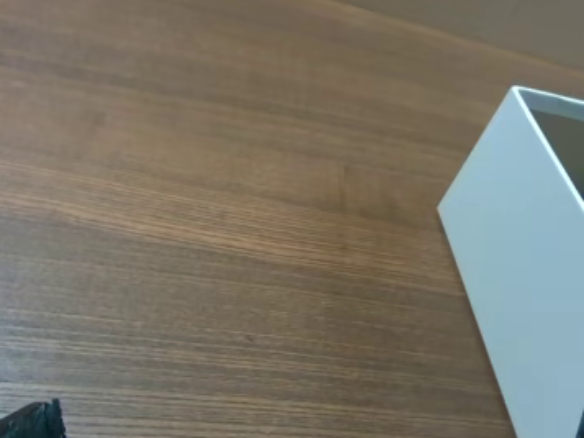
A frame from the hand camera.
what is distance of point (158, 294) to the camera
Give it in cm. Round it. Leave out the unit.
27

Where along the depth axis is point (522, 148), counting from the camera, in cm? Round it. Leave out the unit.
28

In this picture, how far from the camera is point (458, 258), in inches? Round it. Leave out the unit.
13

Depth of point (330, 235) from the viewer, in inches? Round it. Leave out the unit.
13

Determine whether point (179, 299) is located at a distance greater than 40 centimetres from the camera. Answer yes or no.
No.

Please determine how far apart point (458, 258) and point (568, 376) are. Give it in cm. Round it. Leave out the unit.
12

